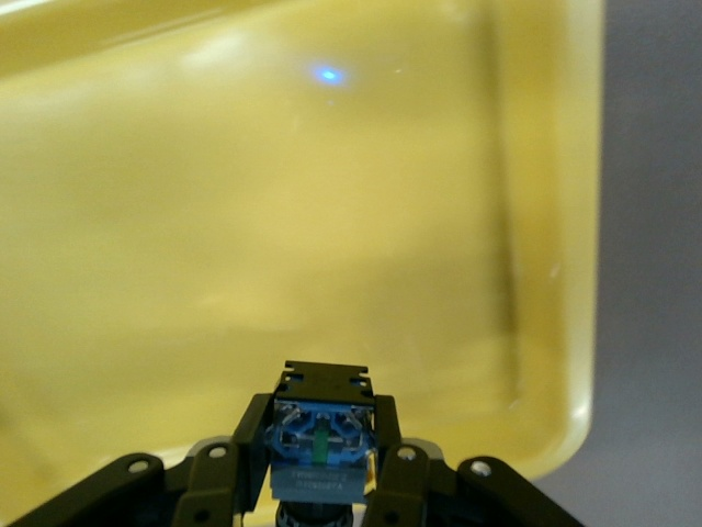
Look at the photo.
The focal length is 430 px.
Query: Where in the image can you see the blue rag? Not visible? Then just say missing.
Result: missing
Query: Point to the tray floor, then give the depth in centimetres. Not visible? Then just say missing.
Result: 275,220, 18.9 cm
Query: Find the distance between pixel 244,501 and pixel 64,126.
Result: 15.8 cm.
